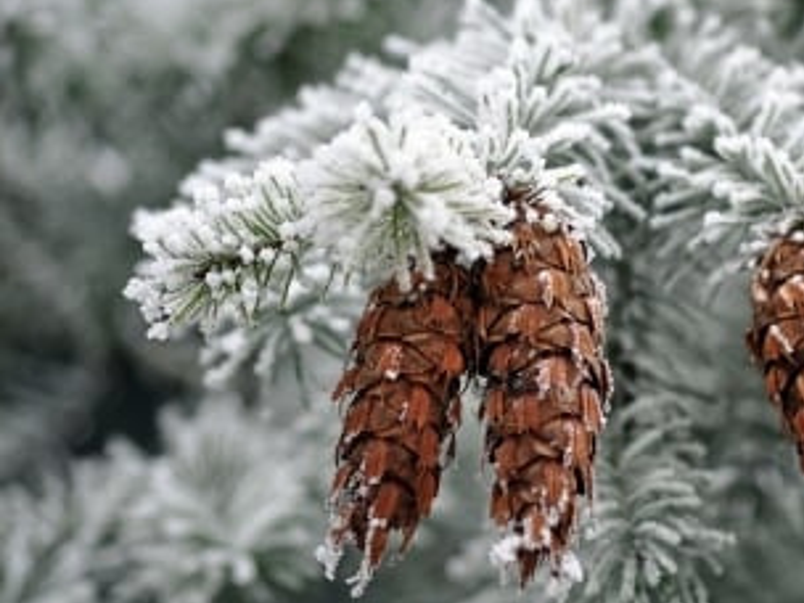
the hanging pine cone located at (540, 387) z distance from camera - 16.5 inches
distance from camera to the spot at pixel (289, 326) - 20.4 inches
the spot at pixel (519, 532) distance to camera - 16.3 inches
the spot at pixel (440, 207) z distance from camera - 16.0 inches
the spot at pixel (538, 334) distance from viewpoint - 16.7 inches
